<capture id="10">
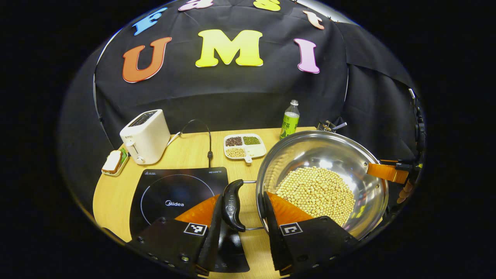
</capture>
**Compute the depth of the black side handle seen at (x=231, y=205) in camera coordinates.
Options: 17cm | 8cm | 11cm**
11cm

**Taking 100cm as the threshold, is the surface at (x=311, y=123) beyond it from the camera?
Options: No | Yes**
No

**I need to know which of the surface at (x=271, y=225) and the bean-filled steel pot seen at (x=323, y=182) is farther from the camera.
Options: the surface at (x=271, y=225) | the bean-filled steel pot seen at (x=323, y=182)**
the bean-filled steel pot seen at (x=323, y=182)

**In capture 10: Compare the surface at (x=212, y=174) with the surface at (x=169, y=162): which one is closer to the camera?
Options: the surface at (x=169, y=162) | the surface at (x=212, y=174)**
the surface at (x=212, y=174)

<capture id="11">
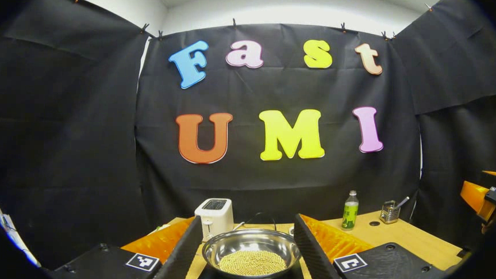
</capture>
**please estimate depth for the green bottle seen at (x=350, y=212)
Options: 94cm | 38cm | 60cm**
60cm

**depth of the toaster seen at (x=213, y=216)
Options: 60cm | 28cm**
60cm

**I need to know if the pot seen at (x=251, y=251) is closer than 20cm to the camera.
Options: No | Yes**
No

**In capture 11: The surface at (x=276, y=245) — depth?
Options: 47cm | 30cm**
47cm

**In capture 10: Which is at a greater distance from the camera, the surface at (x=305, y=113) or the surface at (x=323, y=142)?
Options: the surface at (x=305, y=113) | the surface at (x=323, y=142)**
the surface at (x=305, y=113)

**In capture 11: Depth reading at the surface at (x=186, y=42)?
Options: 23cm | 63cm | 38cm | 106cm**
106cm

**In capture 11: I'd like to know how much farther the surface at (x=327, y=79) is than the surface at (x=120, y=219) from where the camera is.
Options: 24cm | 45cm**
24cm

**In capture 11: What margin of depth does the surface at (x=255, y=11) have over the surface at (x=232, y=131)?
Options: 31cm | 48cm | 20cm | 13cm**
20cm

